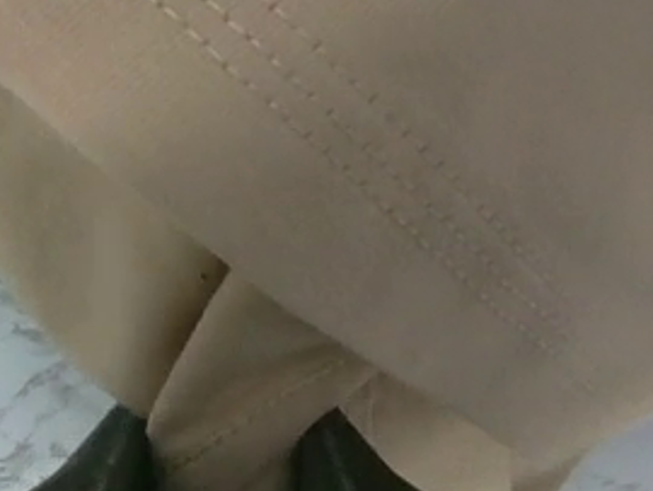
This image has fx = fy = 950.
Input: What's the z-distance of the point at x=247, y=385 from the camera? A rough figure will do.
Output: Maybe 0.12 m.
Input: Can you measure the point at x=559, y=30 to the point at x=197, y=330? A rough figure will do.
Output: It's about 0.05 m.
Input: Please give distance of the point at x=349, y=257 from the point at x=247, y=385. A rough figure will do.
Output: Somewhere around 0.03 m.
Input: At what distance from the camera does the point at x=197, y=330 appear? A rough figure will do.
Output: Somewhere near 0.12 m.
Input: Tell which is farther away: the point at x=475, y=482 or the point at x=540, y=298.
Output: It would be the point at x=475, y=482.
